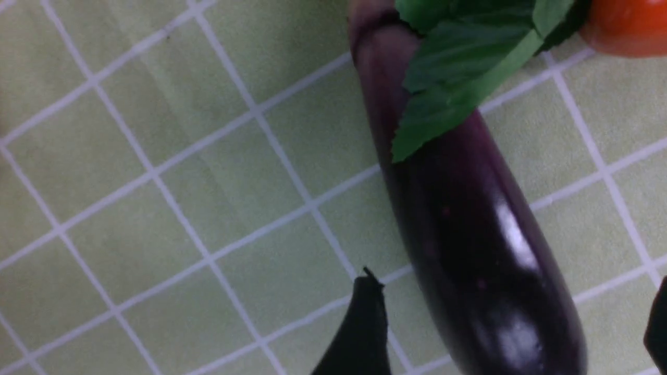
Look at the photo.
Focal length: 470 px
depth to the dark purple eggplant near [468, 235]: 12.8 centimetres.
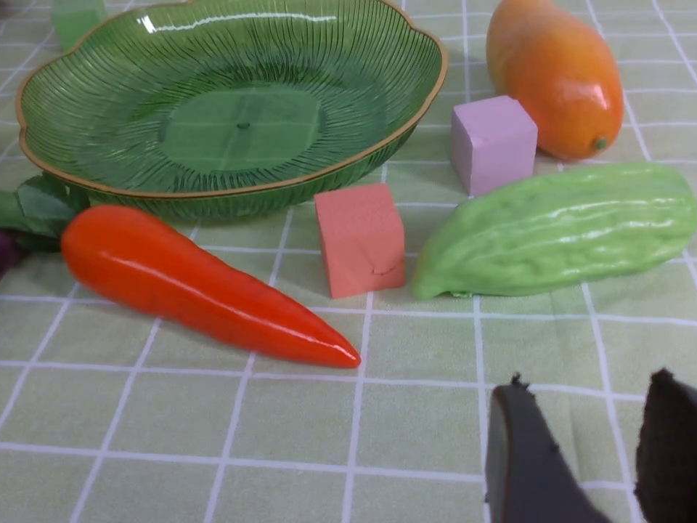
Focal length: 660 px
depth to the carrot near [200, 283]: 28.1 centimetres.
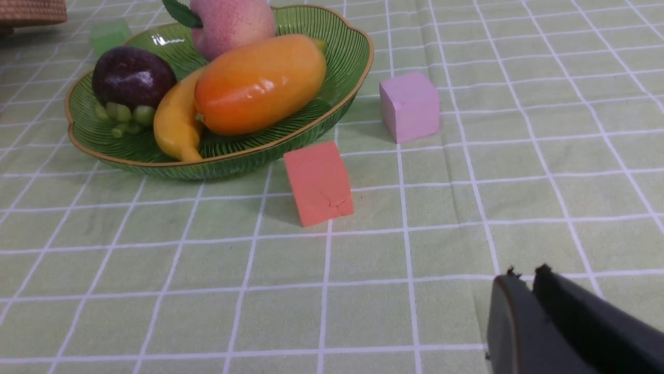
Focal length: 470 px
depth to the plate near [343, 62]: 42.1 centimetres.
